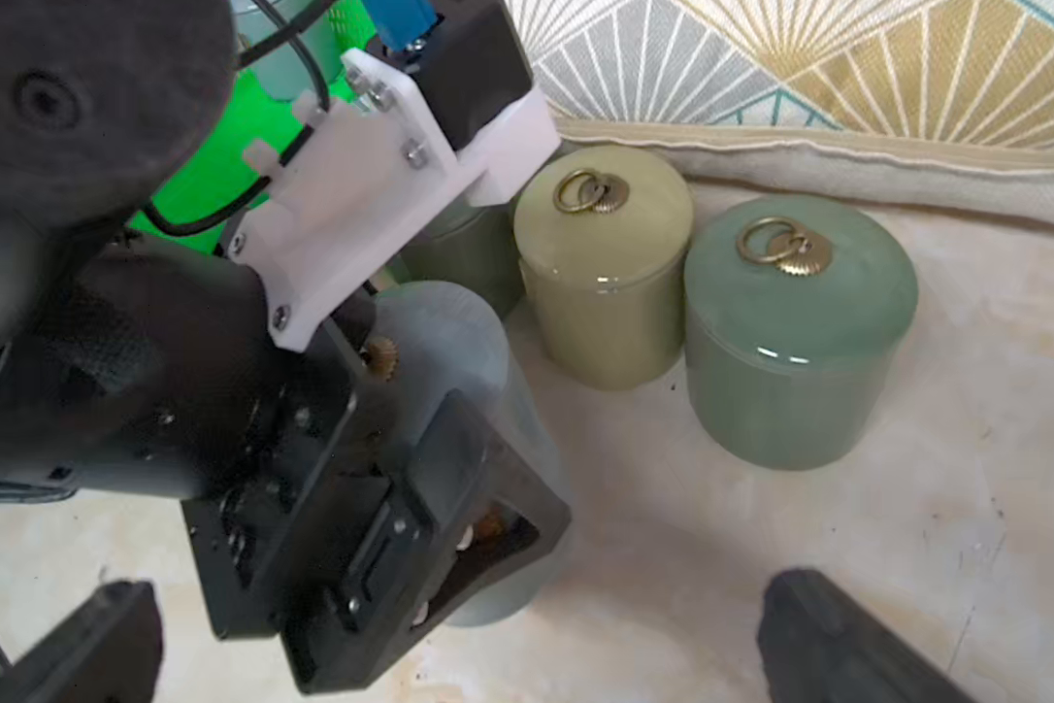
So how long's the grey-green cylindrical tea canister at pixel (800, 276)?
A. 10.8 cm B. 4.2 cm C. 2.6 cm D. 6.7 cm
A

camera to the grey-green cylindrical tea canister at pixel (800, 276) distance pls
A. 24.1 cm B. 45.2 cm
A

